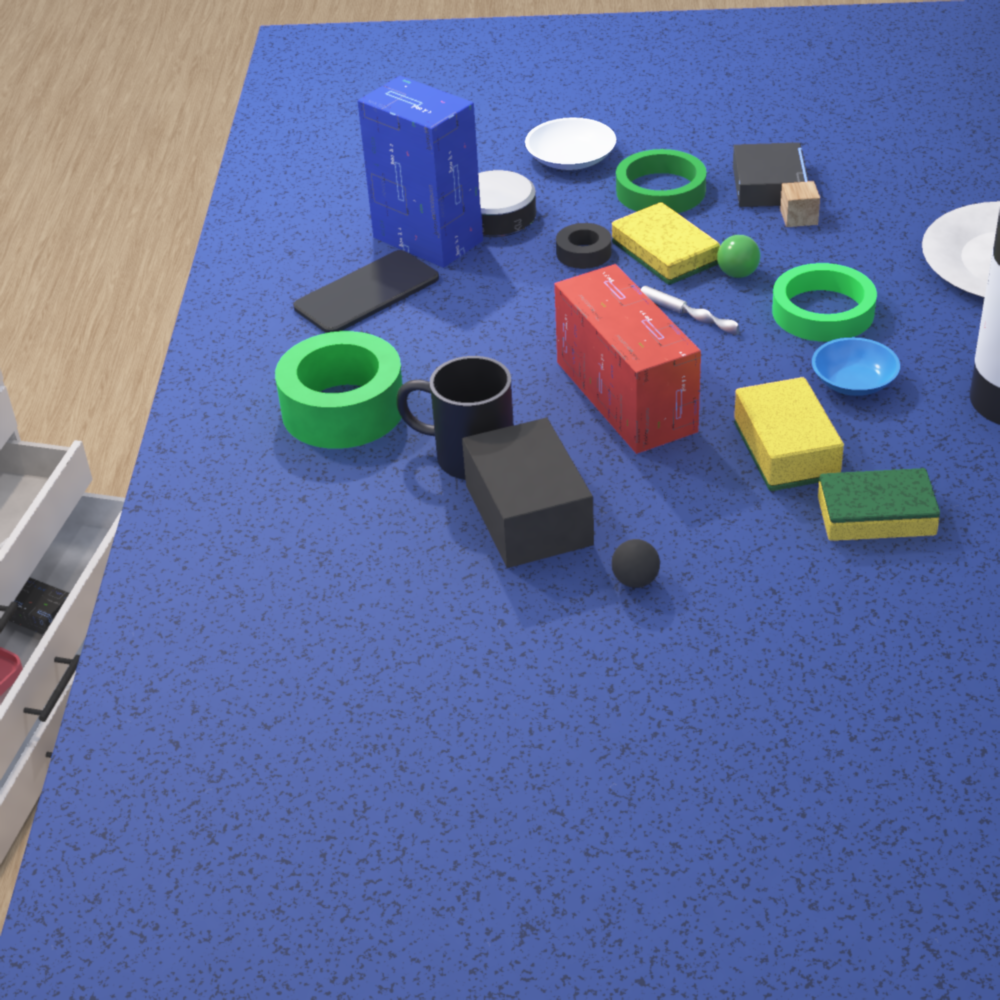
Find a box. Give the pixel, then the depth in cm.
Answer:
(628, 358), 149.9 cm

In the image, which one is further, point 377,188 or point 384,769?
point 377,188

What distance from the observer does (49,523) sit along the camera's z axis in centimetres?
243.1

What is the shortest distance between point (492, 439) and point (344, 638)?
222mm

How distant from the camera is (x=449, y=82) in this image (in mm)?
2088

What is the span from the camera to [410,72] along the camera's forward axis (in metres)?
2.112

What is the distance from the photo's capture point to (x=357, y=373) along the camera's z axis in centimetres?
163.2

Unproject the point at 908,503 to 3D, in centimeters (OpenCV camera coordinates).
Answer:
(33.9, 0.3, 143.7)

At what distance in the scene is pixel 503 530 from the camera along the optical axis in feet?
4.644

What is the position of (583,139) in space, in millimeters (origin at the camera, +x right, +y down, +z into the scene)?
(94, -408, 1957)

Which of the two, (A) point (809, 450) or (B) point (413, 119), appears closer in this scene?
(A) point (809, 450)

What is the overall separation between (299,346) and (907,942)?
0.784 metres

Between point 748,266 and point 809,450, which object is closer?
point 809,450

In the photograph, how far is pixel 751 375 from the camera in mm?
1622

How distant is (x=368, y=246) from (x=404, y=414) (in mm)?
342

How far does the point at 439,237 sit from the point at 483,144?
25.5 centimetres

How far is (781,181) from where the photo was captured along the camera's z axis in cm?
182.5

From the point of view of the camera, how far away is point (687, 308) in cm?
169.0
